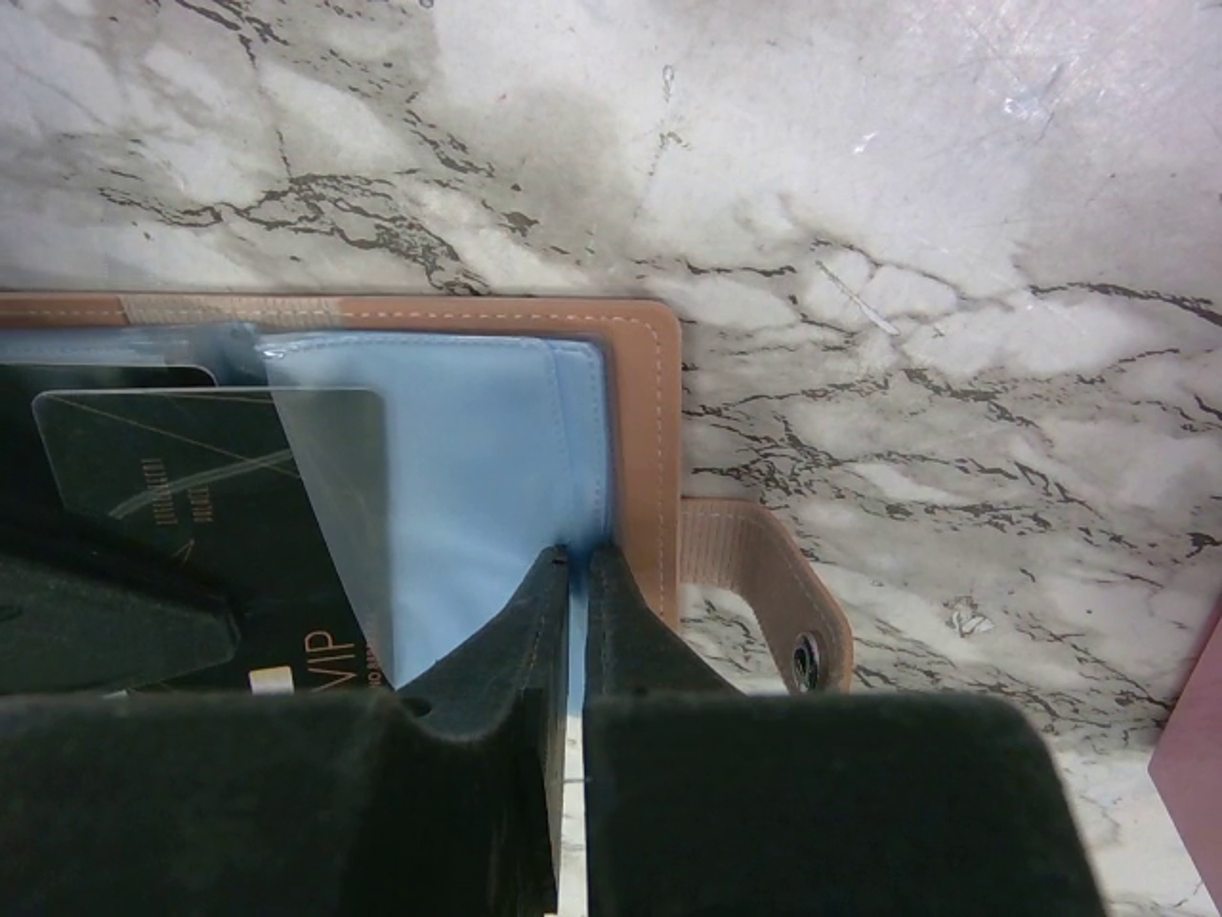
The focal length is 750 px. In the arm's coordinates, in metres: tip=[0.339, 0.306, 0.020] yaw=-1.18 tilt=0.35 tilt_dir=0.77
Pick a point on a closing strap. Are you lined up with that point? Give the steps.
Closing strap: at (736, 545)
Spot straight below the gripper: (587, 562)
Gap right in the image: about 0.029 m
Gap up in the image: about 0.002 m
Image right, in the arm's axes = (cos(yaw), sin(yaw)) = (cos(-1.18), sin(-1.18)) = (0.381, -0.925)
Image up, in the arm's axes = (-sin(yaw), cos(yaw)) = (0.925, 0.381)
Move = gap right * image right + gap up * image up = 0.029 * (0.381, -0.925) + 0.002 * (0.925, 0.381) = (0.013, -0.026) m
Target = tip + move = (0.339, 0.306) + (0.013, -0.026) = (0.352, 0.280) m
Distance to move = sqrt(0.013^2 + (-0.026)^2) = 0.029 m
Lined up (within 0.02 m)? 0.029 >= 0.02, so no
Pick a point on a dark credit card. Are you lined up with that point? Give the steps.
Dark credit card: at (193, 472)
Spot straight below the gripper: (587, 562)
Gap right in the image: about -0.073 m
Gap up in the image: about 0.022 m
Image right, in the arm's axes = (cos(yaw), sin(yaw)) = (cos(-1.18), sin(-1.18)) = (0.381, -0.925)
Image up, in the arm's axes = (-sin(yaw), cos(yaw)) = (0.925, 0.381)
Move = gap right * image right + gap up * image up = -0.073 * (0.381, -0.925) + 0.022 * (0.925, 0.381) = (-0.007, 0.076) m
Target = tip + move = (0.339, 0.306) + (-0.007, 0.076) = (0.332, 0.382) m
Distance to move = sqrt((-0.007)^2 + 0.076^2) = 0.076 m
Lined up (within 0.02 m)? 0.076 >= 0.02, so no
